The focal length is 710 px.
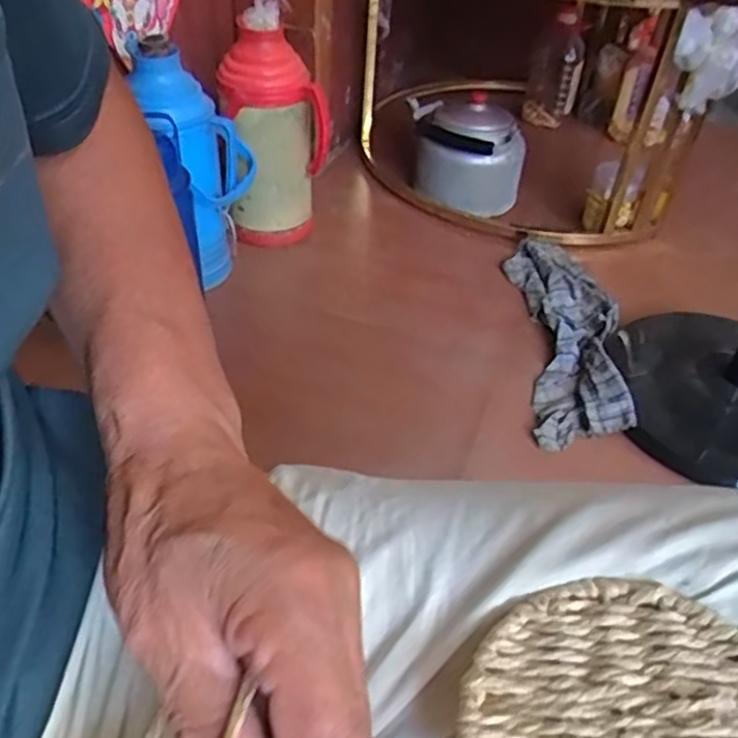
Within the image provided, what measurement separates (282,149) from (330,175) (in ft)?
1.058

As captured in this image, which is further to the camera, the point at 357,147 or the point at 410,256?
the point at 357,147

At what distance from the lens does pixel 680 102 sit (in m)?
1.168

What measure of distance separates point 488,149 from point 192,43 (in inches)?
22.70

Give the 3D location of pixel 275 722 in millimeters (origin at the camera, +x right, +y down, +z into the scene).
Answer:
(-26, 98, 202)

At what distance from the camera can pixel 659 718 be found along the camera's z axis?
0.240 m

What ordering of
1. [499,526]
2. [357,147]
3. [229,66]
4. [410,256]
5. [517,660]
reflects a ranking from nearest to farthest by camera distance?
[517,660], [499,526], [229,66], [410,256], [357,147]

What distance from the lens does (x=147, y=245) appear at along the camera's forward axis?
0.326 m

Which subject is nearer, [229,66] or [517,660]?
[517,660]

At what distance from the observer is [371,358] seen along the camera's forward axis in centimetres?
117.7

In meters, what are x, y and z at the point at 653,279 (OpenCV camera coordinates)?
(0.501, -0.158, 1.238)

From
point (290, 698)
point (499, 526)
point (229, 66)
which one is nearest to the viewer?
point (290, 698)

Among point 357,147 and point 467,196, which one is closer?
point 467,196

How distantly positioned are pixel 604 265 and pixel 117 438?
3.882ft

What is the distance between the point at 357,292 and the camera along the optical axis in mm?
1314

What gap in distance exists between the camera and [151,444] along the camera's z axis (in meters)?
0.262

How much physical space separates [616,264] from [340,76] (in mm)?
684

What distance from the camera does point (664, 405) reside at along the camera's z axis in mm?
1070

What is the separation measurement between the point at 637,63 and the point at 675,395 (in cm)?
91.1

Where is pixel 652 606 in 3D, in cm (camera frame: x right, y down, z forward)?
(10.6, 8.9, 26.8)

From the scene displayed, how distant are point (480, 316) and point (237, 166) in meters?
0.472

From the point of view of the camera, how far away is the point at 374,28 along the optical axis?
55.58 inches

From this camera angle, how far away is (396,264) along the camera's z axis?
54.11 inches
